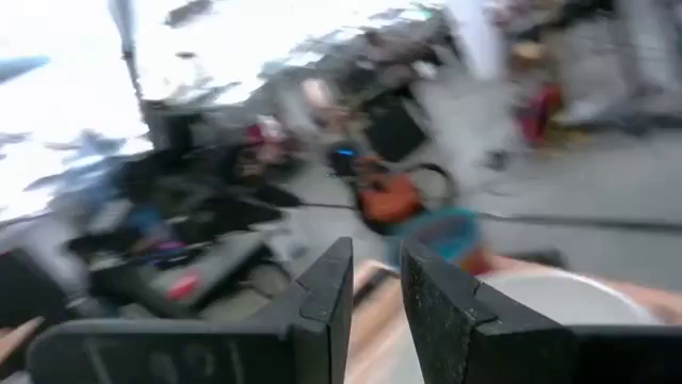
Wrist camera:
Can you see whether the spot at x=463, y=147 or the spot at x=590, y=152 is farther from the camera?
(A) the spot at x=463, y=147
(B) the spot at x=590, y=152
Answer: A
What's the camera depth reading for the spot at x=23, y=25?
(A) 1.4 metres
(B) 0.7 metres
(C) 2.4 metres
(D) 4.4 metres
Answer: C
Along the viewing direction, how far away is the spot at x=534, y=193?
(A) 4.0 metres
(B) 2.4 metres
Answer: B
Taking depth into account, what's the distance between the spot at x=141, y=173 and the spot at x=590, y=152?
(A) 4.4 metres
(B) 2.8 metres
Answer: B
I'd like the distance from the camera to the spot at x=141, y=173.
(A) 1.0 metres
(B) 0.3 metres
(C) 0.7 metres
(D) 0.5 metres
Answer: D
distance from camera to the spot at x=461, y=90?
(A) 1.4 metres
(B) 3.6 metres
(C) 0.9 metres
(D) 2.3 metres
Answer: B
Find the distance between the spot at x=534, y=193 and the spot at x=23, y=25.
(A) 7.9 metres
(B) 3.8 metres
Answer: B
